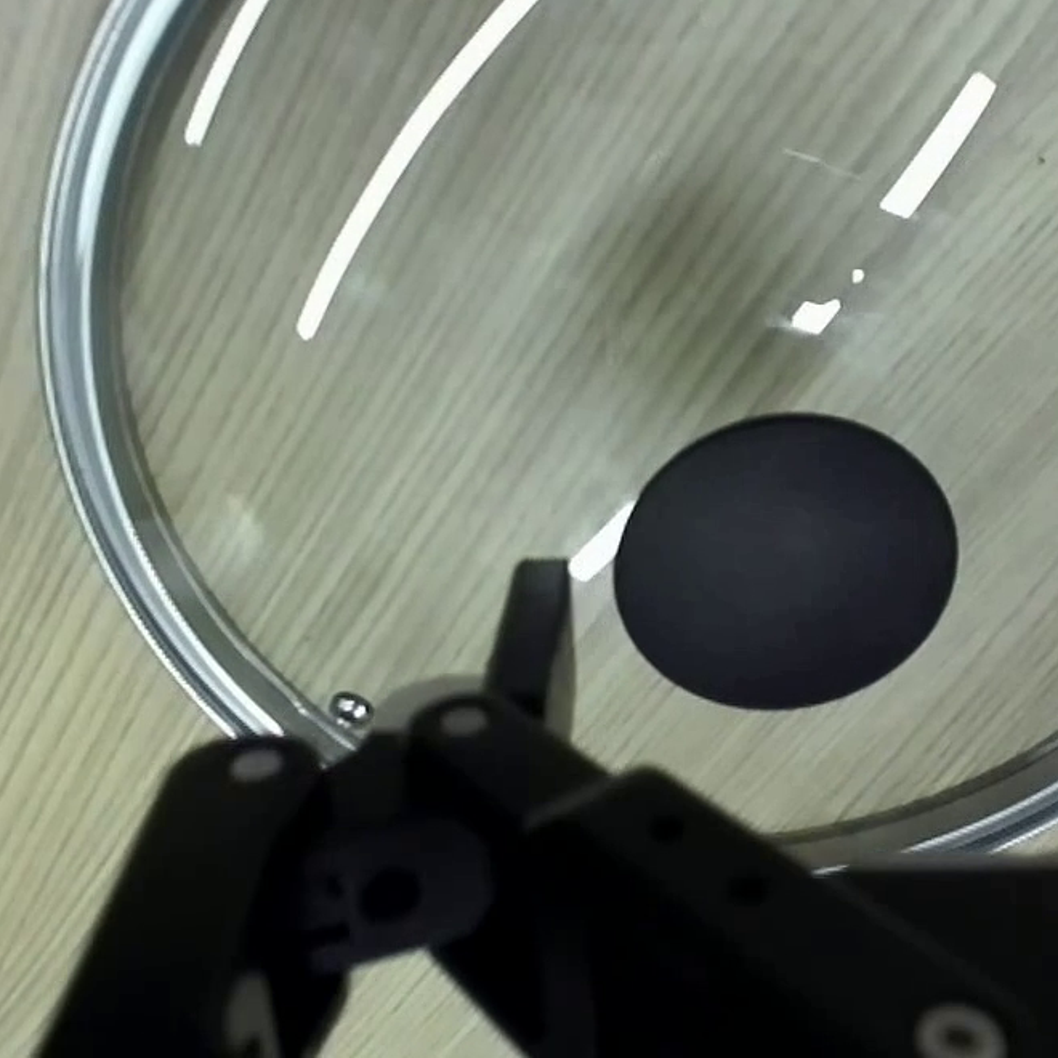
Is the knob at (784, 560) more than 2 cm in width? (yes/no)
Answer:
Yes
